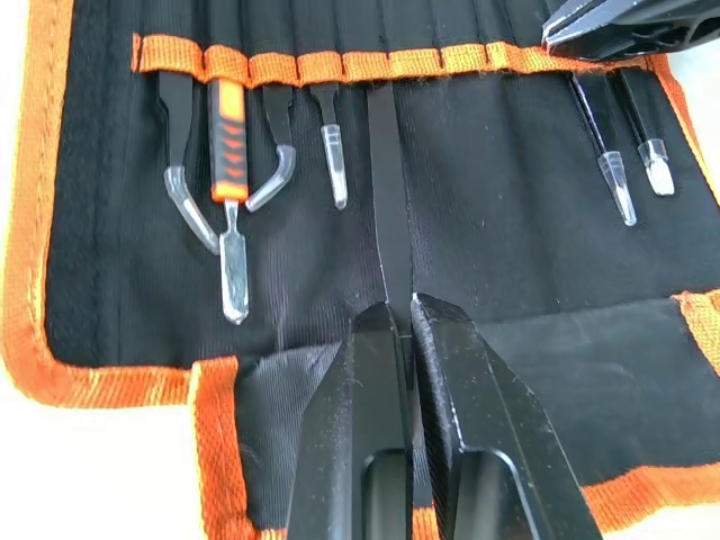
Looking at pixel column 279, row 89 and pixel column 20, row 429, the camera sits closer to pixel column 20, row 429.
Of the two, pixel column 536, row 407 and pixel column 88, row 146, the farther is pixel column 88, row 146.
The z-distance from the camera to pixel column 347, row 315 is 4.9 in.
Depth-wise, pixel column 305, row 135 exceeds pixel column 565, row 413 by 0.9 in.
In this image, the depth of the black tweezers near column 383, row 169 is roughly 5.5 in.
